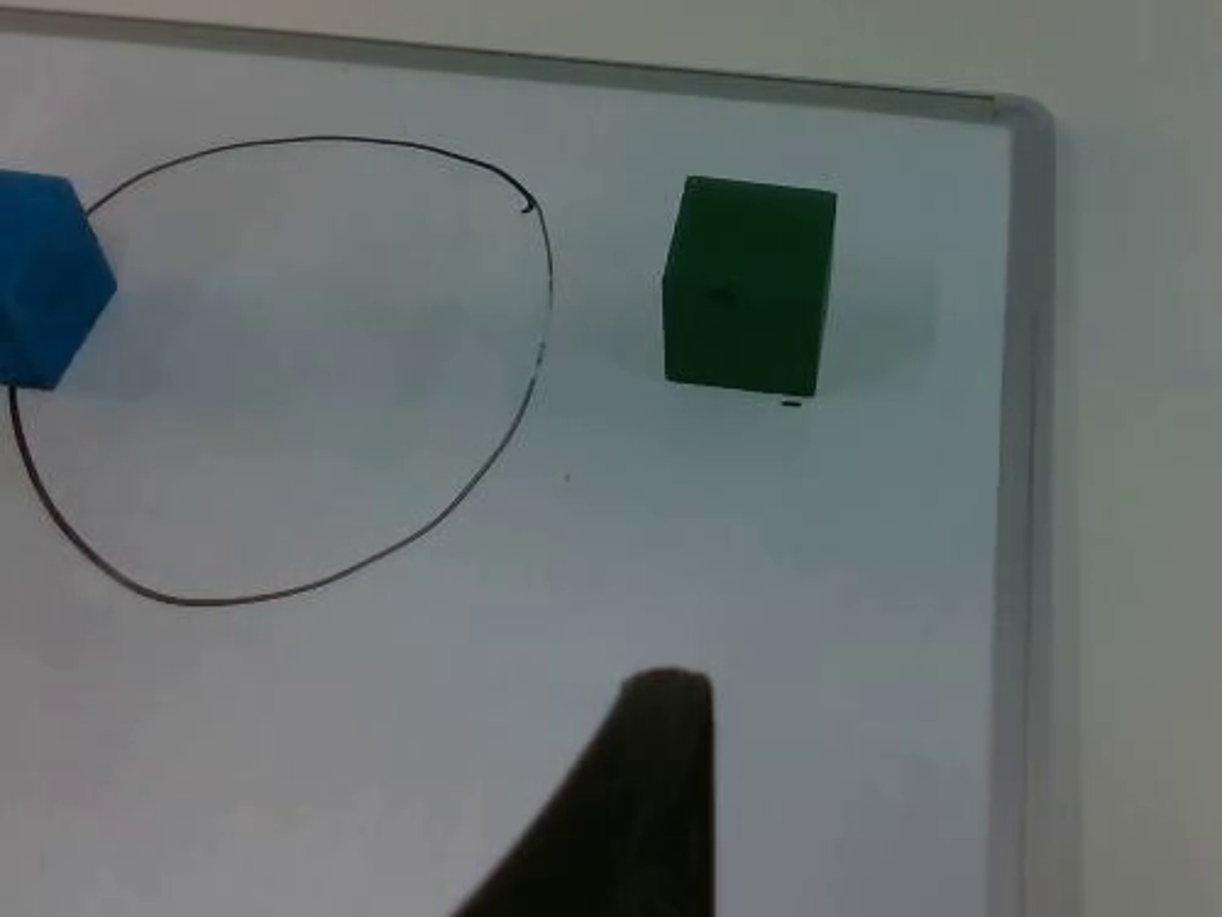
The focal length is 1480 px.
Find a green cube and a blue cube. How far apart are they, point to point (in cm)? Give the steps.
Green cube: at (746, 279), depth ~ 44.7 cm
Blue cube: at (57, 279), depth ~ 47.0 cm
Offset across the image ~ 21.6 cm
Depth offset = 47.0 - 44.7 = 2.3 cm
Distance = sqrt(offset across the image**2 + depth offset**2) = sqrt(21.6**2 + 2.3**2) = 21.7 cm
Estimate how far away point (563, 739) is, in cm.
40.1
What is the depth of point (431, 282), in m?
0.514
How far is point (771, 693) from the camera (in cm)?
41.0
